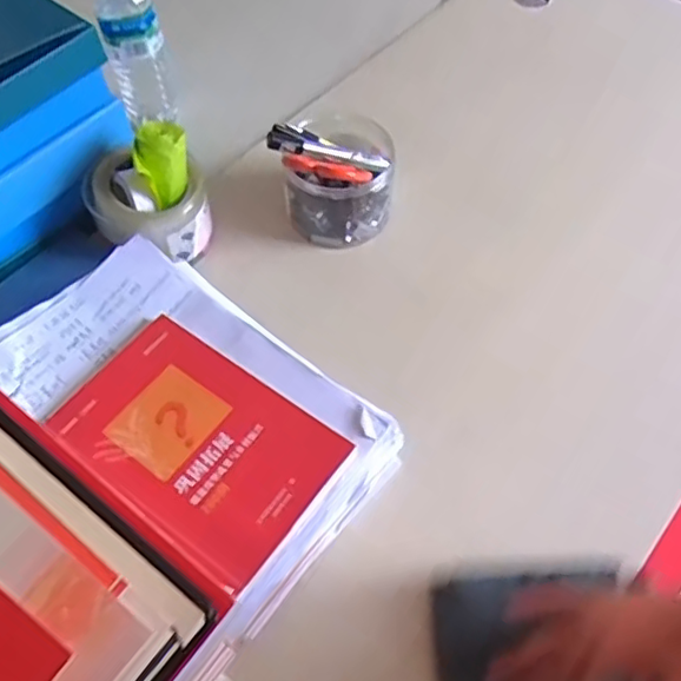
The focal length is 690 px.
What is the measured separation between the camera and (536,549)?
3.302ft

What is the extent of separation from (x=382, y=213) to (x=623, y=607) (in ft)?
1.48

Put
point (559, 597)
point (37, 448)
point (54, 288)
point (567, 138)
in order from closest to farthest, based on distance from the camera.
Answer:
1. point (37, 448)
2. point (559, 597)
3. point (54, 288)
4. point (567, 138)

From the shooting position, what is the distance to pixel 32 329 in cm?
59.3

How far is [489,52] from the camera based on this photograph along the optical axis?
1.14m

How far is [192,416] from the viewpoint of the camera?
55.2 cm

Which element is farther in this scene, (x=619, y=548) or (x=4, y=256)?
(x=619, y=548)

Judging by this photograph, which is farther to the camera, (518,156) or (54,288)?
(518,156)

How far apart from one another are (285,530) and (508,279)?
502 millimetres

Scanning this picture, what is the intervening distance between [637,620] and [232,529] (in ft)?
0.97

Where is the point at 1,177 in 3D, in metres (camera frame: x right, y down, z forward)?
(-0.316, -0.152, 0.643)

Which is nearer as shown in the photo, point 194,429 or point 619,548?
point 194,429

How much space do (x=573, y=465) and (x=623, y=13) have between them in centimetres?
68.9

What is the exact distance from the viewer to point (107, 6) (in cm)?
75.0

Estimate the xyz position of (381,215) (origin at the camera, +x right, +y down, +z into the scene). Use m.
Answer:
(0.045, -0.138, 0.760)

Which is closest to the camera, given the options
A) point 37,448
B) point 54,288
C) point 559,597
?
point 37,448

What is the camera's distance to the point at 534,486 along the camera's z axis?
3.175ft

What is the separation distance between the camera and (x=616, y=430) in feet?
3.04

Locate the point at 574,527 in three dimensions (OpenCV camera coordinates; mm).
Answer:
(339, 271, 1001)

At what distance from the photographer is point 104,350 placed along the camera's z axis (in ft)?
1.96

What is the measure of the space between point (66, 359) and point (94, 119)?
9.96 inches

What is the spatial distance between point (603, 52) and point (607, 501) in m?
0.70

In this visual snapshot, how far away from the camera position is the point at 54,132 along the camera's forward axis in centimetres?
65.9
